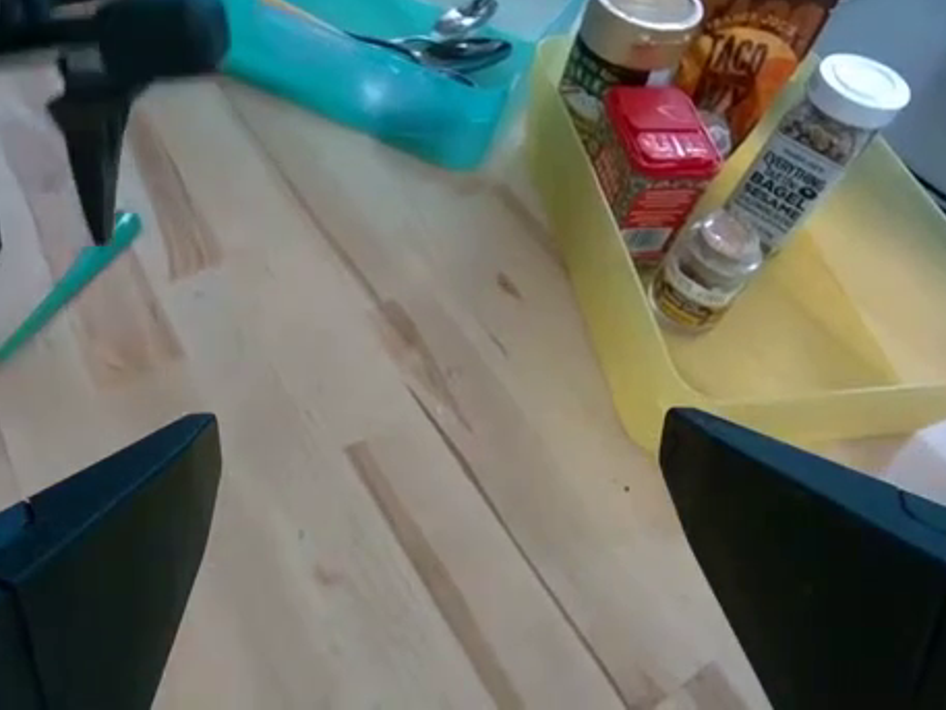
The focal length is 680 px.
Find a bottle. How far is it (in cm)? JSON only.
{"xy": [860, 96], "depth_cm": 32.5}
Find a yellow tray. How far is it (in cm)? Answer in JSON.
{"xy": [878, 336], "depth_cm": 37.9}
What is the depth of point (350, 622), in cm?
27.0
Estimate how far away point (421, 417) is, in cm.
32.6
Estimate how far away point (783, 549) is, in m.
0.09
